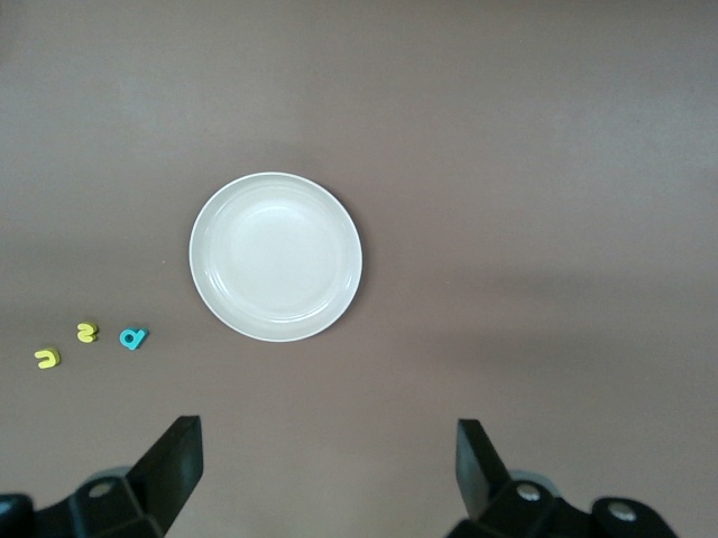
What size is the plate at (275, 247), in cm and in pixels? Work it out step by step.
True size ≈ 19.8 cm
Opposite edges: (190, 257), (361, 257)
Apparent size = 361 − 190 = 171 px
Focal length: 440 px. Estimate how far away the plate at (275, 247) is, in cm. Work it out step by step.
Distance from the camera = focal length × true size / apparent size = 440 × 19.8 / 171 = 50.9 cm
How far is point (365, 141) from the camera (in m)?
0.490
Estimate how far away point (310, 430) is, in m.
0.572
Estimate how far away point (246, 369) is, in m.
0.554
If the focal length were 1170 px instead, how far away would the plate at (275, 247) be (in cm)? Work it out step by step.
Distance from the camera = focal length × true size / apparent size = 1170 × 19.8 / 171 = 135.5 cm
